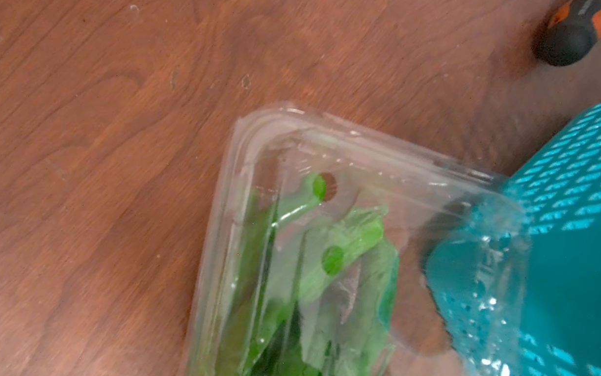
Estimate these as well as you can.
distance camera to the surface at (151,234) ... 13.6 cm.
distance the surface at (543,244) to the surface at (155,207) ... 17.0 cm.
viewer distance to the surface at (543,244) ... 16.8 cm.
the surface at (40,50) camera range ... 11.6 cm.
the surface at (459,108) vs the surface at (3,227) nearer ... The surface at (3,227).
farther target (the surface at (368,87), the surface at (155,207)) ... The surface at (368,87).
